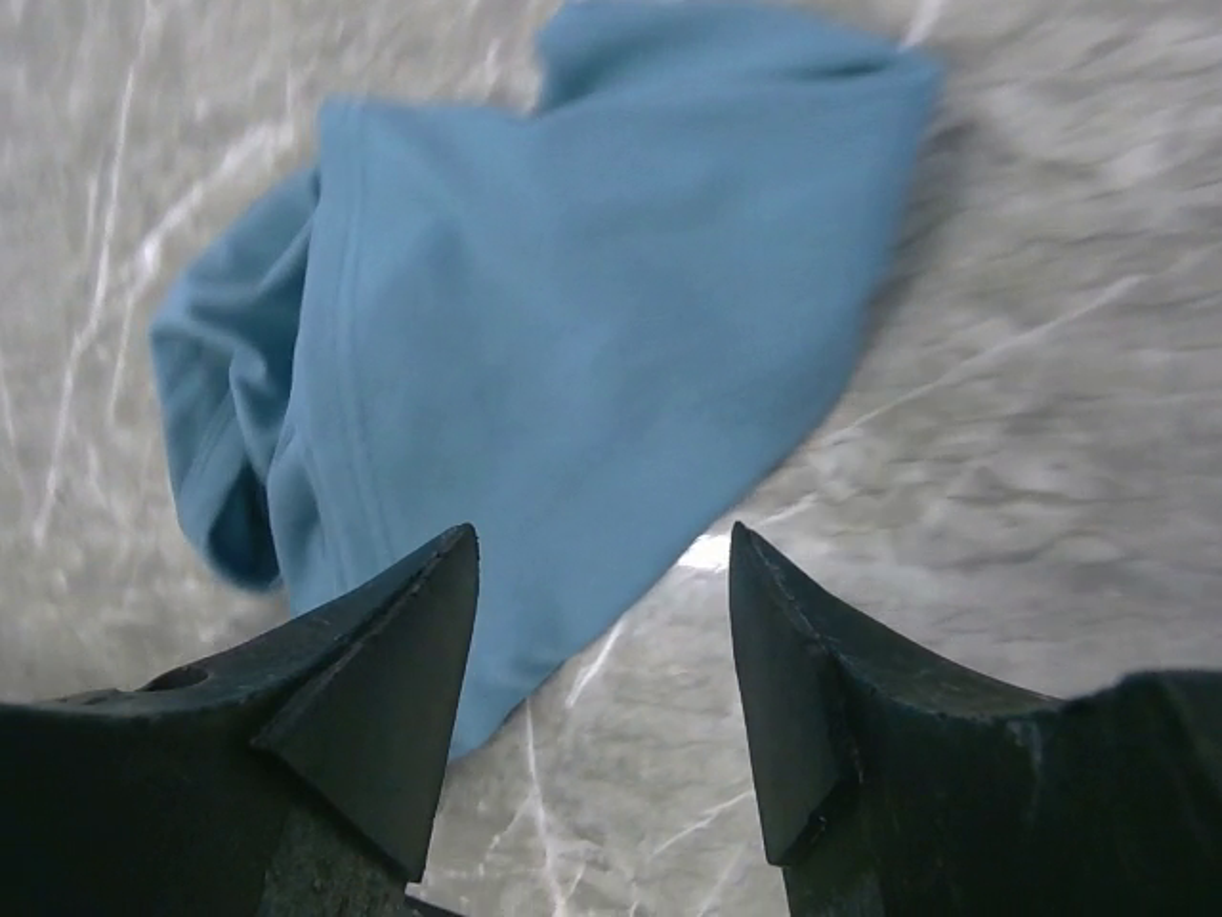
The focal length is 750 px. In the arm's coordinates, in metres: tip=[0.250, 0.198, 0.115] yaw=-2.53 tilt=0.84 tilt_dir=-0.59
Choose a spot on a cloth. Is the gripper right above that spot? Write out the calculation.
Cloth: at (554, 325)
Spot straight below the gripper: (730, 480)
Offset right in the picture ≈ -0.043 m
Offset up in the picture ≈ 0.048 m
Picture right, in the arm's axes = (cos(yaw), sin(yaw)) = (cos(-2.53), sin(-2.53)) = (-0.819, -0.574)
Picture up, in the arm's axes = (-sin(yaw), cos(yaw)) = (0.574, -0.819)
Move = offset right × picture right + offset up × picture up = -0.043 × (-0.819, -0.574) + 0.048 × (0.574, -0.819) = (0.063, -0.015) m
Goal = tip + move = (0.250, 0.198) + (0.063, -0.015) = (0.313, 0.183) m
Distance to move = √(0.063² + (-0.015)²) = 0.065 m
Lined up (within 0.02 m)? 0.065 ≥ 0.02, so no
